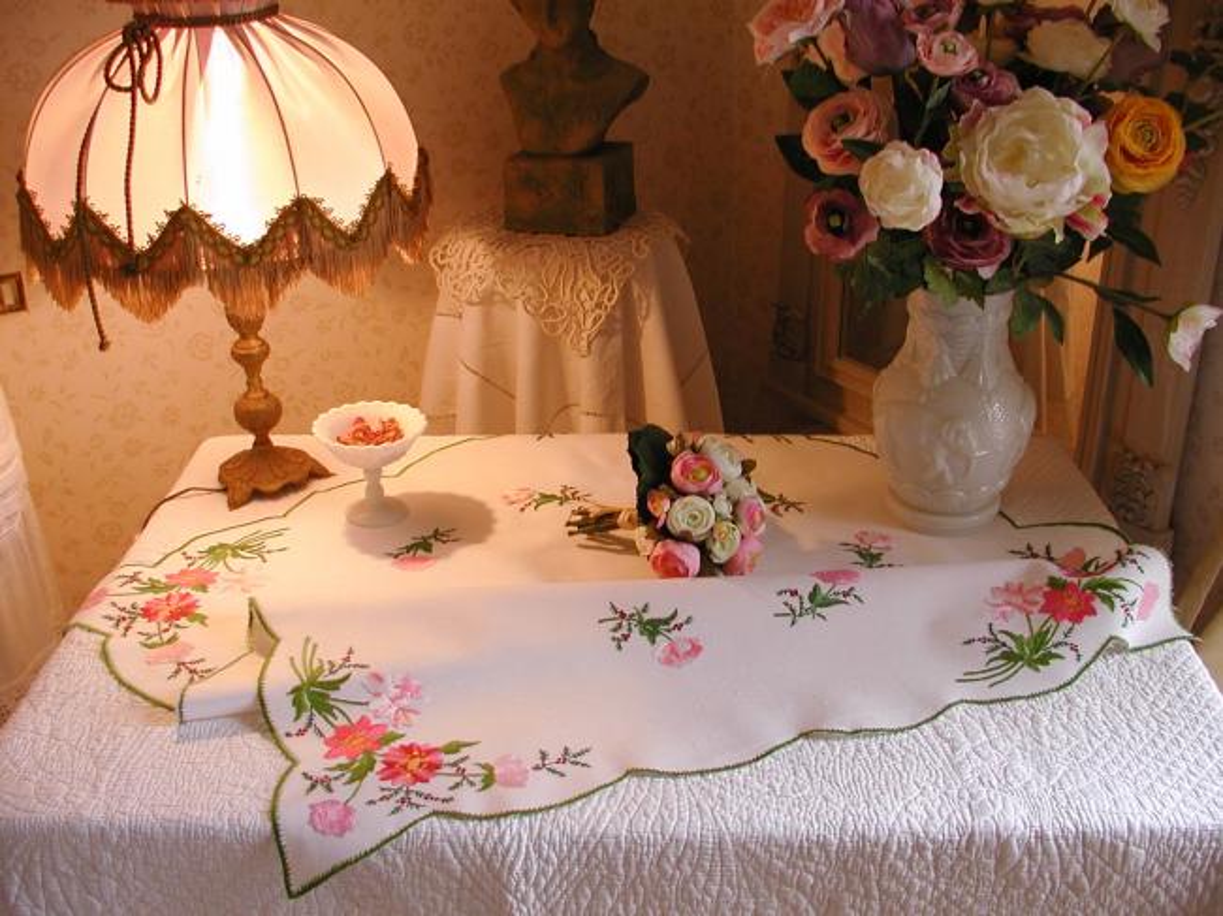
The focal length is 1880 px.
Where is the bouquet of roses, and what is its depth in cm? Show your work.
Location: (687, 506)
Edge pixels: (584, 506), (762, 533)
Apparent size = √((762 - 584)² + (533 - 506)²) = 180 px
Real size ≈ 19.7 cm
Distance from the camera = focal length · real size / apparent size = 1880 · 19.7 / 180 = 205.8 cm
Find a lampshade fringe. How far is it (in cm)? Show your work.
Location: (224, 254)
Edge pixels: (29, 266), (424, 232)
Apparent size = √((424 - 29)² + (266 - 232)²) = 396 px
Real size ≈ 44.4 cm
Distance from the camera = focal length · real size / apparent size = 1880 · 44.4 / 396 = 210.8 cm
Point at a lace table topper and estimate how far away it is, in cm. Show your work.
Location: (550, 271)
Edge pixels: (433, 269), (683, 239)
Apparent size = √((683 - 433)² + (269 - 239)²) = 252 px
Real size ≈ 35.2 cm
Distance from the camera = focal length · real size / apparent size = 1880 · 35.2 / 252 = 262.6 cm
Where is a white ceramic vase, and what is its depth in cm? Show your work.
Location: (952, 414)
Edge pixels: (941, 533), (962, 300)
Apparent size = √((962 - 941)² + (533 - 300)²) = 234 px
Real size ≈ 26.1 cm
Distance from the camera = focal length · real size / apparent size = 1880 · 26.1 / 234 = 209.7 cm
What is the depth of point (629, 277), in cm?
261.9
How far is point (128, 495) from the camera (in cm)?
307.0
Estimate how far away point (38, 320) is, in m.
2.880
